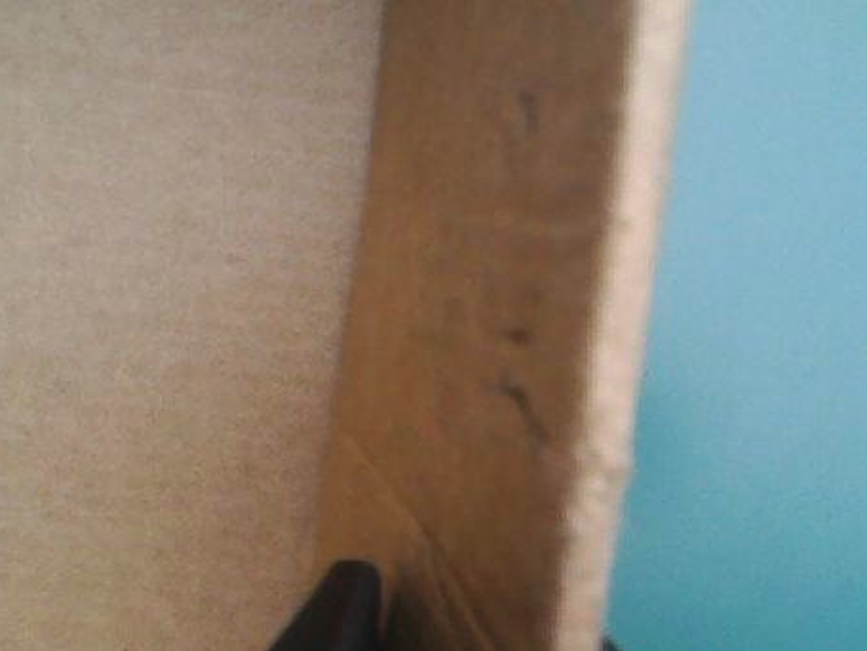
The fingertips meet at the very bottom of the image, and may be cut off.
Q: After a 14 cm push forward along its pointing axis, is the end effector still shy of the smooth teal-green cover at 828,570?
A: no
Q: Is the smooth teal-green cover at 828,570 on the gripper's right or left side?
A: right
